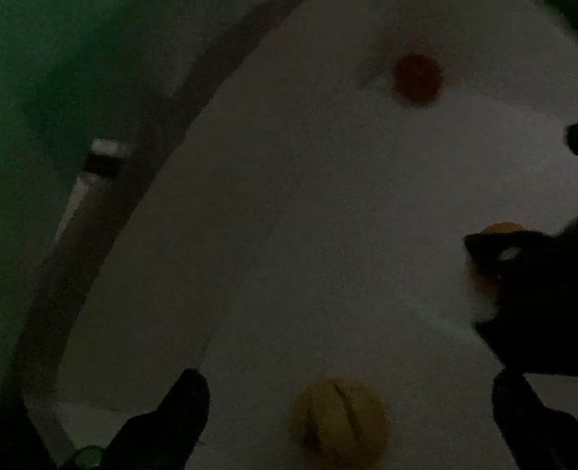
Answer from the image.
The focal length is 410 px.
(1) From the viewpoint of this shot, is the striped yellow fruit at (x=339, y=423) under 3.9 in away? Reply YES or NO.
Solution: NO
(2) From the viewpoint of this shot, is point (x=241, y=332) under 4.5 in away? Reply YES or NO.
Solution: NO
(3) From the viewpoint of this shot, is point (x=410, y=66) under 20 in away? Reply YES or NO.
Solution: YES
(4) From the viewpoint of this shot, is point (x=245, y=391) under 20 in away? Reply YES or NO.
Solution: YES
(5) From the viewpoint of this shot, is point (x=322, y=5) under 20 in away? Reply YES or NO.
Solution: YES
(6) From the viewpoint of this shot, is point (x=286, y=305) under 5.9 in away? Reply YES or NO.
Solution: NO
